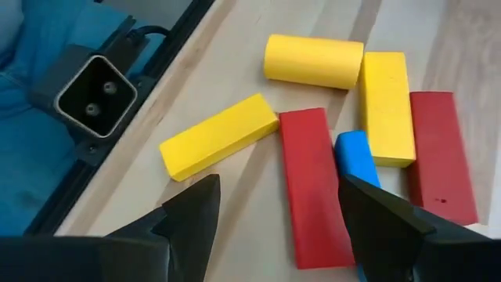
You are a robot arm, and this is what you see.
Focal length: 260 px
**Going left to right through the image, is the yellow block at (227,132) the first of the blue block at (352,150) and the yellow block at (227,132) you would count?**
yes

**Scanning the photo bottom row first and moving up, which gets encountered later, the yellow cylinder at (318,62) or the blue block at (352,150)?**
the yellow cylinder

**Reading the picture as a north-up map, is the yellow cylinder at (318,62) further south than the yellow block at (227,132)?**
no

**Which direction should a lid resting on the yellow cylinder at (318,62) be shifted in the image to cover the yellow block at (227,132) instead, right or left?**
left

